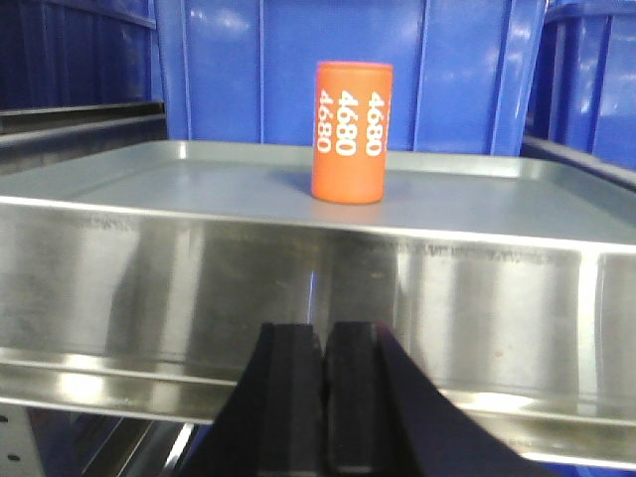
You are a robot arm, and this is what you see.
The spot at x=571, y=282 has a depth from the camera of 17.8 centimetres.
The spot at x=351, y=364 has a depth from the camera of 9.8 centimetres.
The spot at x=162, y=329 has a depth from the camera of 20.0 centimetres.
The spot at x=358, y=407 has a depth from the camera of 8.7 centimetres.
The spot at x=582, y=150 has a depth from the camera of 52.2 centimetres.
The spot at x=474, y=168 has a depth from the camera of 42.3 centimetres.
